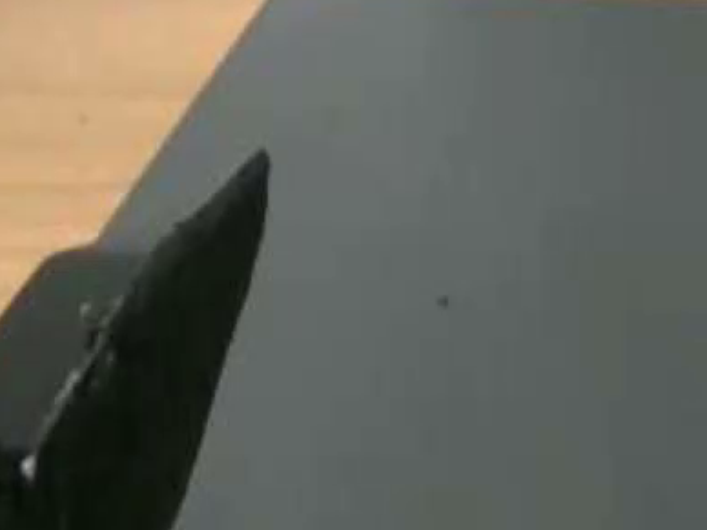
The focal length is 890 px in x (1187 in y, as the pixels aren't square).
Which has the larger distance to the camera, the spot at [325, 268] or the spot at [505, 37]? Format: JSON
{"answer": "spot at [505, 37]"}
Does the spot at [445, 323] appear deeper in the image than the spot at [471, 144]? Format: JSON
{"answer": false}
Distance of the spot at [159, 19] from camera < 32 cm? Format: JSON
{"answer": false}
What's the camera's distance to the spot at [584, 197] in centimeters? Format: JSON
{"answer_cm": 31.3}
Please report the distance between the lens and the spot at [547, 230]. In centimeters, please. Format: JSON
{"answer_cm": 29.9}
